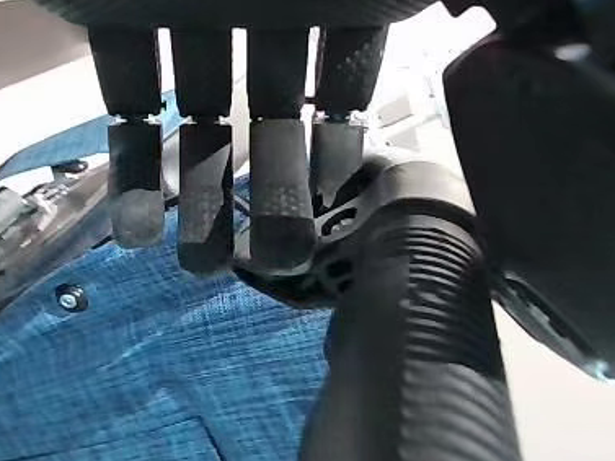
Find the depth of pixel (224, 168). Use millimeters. Roughly 128 mm.
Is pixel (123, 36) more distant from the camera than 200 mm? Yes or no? No.
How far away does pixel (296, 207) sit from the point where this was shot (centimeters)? Somewhere near 11.5 cm.
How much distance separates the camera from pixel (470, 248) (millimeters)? About 84 mm.
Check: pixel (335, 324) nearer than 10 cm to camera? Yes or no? Yes.
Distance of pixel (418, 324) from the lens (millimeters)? Approximately 66 mm.
